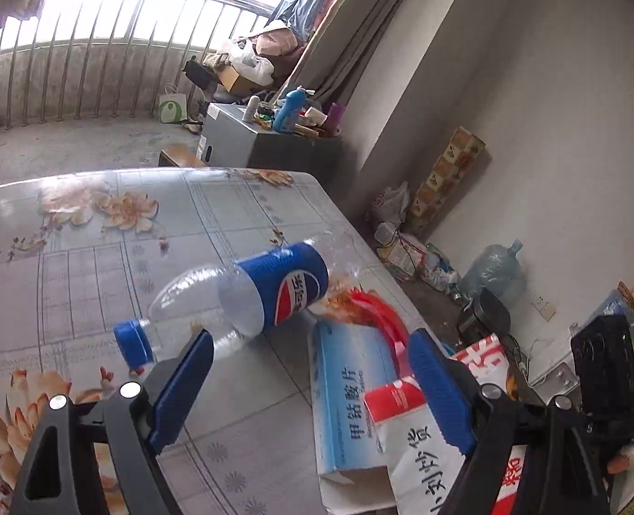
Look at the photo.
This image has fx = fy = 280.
In this image, the depth of the spot at pixel (366, 34) is roughly 110.4 cm.
Between the spot at pixel (369, 174) and the spot at pixel (132, 224), the one closer to the camera is the spot at pixel (132, 224).
The straight-line distance between the spot at pixel (366, 34) and the spot at pixel (480, 392) is 159.4 cm.
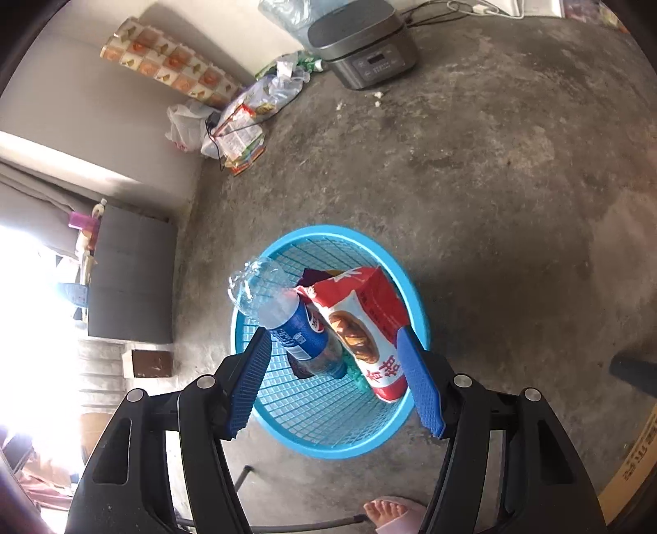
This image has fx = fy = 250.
In this image, the depth of the spot at pixel (511, 104) is roughly 34.7 cm.
Between the spot at pixel (292, 243) and the spot at pixel (286, 138), the one closer to the camera is the spot at pixel (292, 243).
The straight-line distance between the spot at pixel (286, 138) and the spot at pixel (292, 243) is 56.2 cm.
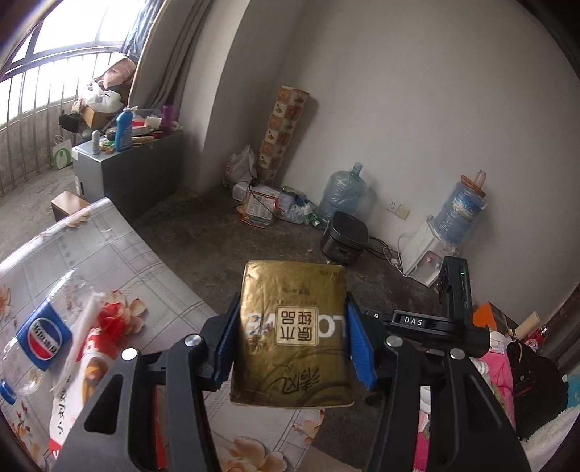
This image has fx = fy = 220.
In this image, the depth of the spot at pixel (225, 264) is roughly 100.4 cm.
The straight-line distance between the spot at pixel (280, 137) and the spot at pixel (281, 222) is 57.8 cm.
